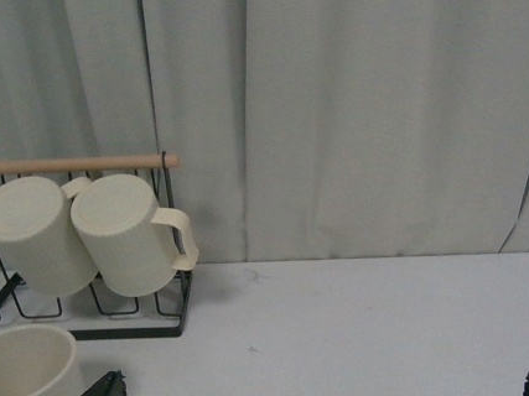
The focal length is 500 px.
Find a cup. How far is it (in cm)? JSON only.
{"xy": [123, 227], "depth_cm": 42.0}
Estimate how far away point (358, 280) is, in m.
0.608
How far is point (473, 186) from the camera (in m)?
0.582
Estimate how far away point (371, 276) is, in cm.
61.3
